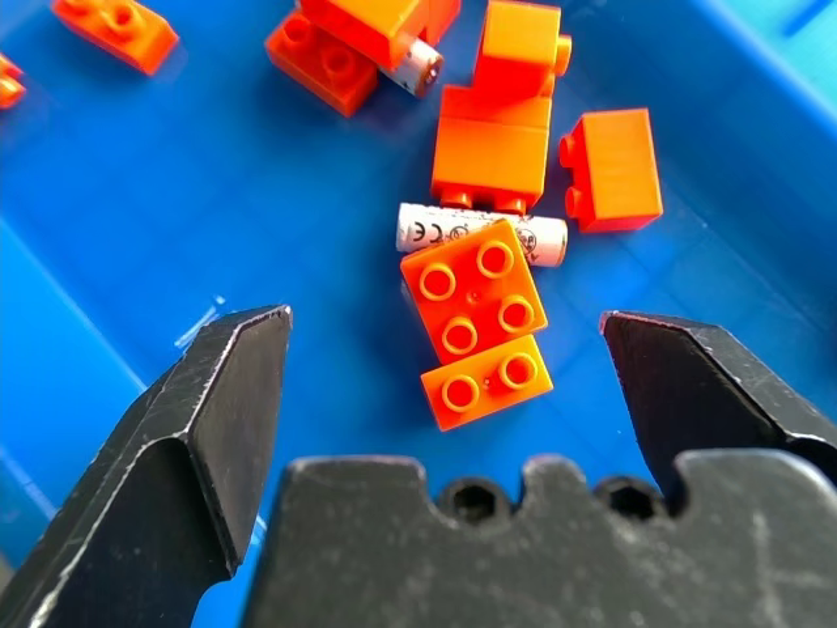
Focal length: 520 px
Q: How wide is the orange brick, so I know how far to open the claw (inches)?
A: 1.2
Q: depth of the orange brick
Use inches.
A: 5.4
